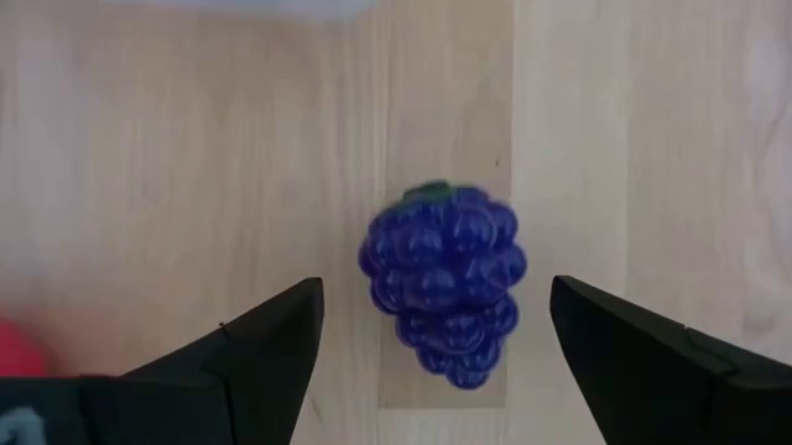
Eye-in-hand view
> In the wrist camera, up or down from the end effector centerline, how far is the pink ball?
A correction of 1.0 inches down.
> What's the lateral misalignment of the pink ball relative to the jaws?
Looks like 5.0 inches left.
